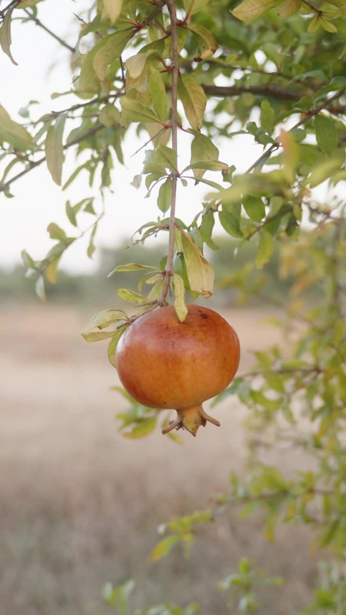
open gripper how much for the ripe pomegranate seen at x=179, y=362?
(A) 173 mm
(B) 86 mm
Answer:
(B)
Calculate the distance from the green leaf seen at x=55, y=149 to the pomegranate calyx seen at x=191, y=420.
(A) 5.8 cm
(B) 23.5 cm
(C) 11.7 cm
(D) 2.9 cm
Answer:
(B)
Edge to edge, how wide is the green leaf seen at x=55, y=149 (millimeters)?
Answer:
14 mm
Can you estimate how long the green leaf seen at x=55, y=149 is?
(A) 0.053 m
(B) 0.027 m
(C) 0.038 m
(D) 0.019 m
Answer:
(A)
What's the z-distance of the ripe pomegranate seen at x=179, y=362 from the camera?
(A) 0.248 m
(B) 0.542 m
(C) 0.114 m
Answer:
(B)
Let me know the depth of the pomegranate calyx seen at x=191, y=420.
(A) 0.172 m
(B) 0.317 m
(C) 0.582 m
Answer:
(C)
